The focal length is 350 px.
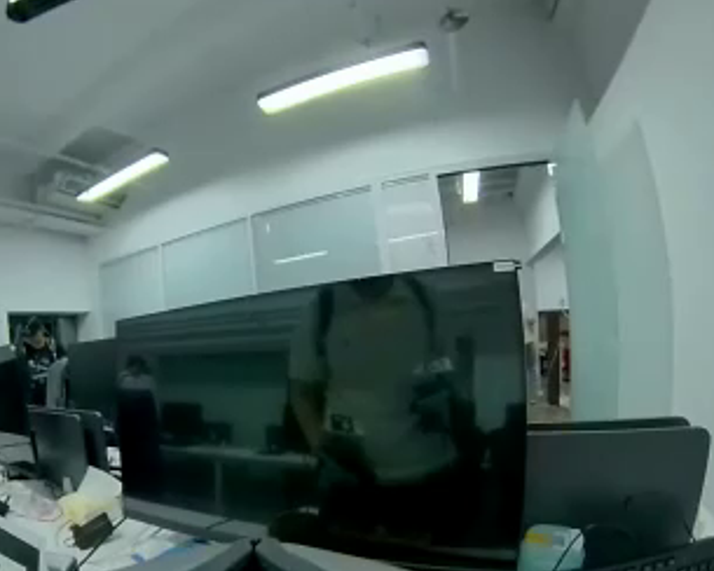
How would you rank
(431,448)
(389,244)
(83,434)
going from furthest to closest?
(389,244) > (83,434) > (431,448)

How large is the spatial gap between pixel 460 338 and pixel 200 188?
3.664 meters

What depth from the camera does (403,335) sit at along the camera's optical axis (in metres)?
0.418

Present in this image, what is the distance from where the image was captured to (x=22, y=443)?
58.3cm

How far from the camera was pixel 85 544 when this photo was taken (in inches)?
17.38

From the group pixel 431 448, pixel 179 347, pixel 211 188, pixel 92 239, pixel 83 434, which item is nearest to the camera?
pixel 431 448

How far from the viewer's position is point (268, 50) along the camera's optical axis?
2818mm

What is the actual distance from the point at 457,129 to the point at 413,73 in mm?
655

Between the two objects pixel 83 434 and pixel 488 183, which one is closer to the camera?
pixel 83 434

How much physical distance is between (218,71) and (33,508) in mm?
3470

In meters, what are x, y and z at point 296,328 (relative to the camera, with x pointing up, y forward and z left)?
(-0.055, 0.450, 0.077)

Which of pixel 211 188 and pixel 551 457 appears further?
pixel 211 188

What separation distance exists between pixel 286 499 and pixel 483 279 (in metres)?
0.365

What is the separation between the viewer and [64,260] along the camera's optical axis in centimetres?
348.2

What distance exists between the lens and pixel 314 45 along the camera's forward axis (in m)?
2.890

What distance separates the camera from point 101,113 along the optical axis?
2.739 m

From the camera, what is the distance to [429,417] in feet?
1.279

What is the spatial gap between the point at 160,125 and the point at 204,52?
1117 millimetres

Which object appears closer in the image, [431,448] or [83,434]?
[431,448]

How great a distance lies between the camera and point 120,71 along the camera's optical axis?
2.453 metres

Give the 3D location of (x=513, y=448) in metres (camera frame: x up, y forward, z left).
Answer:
(-0.168, 0.364, -0.180)

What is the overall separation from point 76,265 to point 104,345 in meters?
3.807

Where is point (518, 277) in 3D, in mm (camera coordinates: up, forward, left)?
(13, 408, -182)
